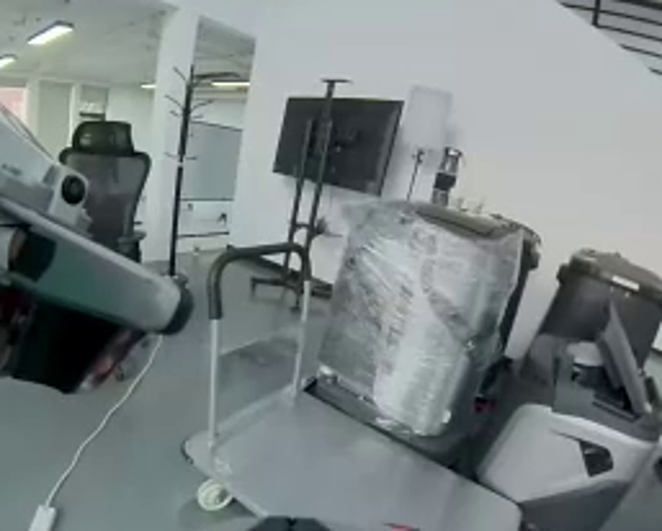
Is the separation between pixel <426, 408> and the camera under 1 m?
No
does pixel <547, 398> sit further than 0.7 m away from the lens
Yes
Compute the depth of pixel <256, 233> in camera coordinates. (Unit: metres)
4.06
Who's farther from the camera here, pixel <519, 125> or pixel <395, 277>?
pixel <519, 125>
Estimate how far from the lens pixel <220, 24> is. (Unit: metres)
3.46
